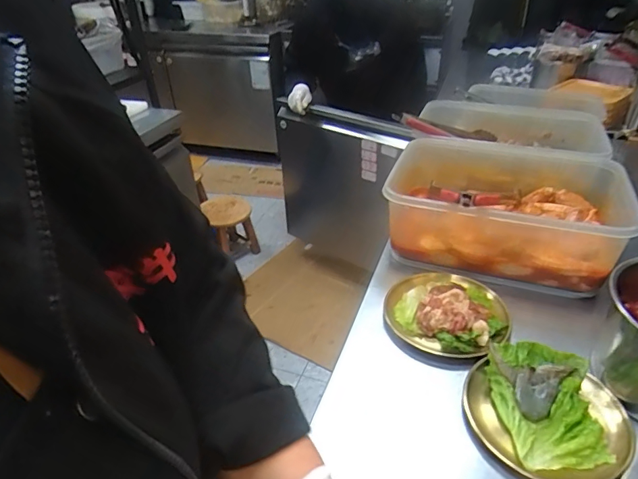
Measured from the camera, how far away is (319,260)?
2.033m

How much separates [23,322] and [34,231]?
1.13 inches

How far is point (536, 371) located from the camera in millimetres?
508

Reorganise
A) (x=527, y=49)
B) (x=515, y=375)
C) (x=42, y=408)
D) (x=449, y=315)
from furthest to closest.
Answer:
(x=527, y=49), (x=449, y=315), (x=515, y=375), (x=42, y=408)

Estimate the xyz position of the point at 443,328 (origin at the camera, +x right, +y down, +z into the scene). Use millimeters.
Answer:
(160, 114, 571)

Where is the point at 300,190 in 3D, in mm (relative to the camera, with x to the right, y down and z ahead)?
(-76, -200, 1867)

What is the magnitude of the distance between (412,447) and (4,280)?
21.44 inches

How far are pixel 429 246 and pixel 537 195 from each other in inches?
8.78

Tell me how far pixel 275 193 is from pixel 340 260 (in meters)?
0.865

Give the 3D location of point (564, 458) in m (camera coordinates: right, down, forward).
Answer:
(0.239, 0.213, 0.428)

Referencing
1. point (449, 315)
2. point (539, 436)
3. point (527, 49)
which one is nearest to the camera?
point (539, 436)

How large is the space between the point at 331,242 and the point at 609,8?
52.09 inches

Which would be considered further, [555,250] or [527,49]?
[527,49]

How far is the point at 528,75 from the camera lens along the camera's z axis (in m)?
1.353

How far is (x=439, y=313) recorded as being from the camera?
0.580 metres

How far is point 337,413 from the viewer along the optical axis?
0.631 metres

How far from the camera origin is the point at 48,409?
0.160 metres

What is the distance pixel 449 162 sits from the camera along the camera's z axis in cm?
81.8

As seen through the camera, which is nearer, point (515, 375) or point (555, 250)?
point (515, 375)

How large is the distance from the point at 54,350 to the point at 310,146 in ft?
5.237

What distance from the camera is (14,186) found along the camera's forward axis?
14.5 cm

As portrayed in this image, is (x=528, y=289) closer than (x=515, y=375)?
No

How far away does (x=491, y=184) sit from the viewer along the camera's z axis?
32.28 inches
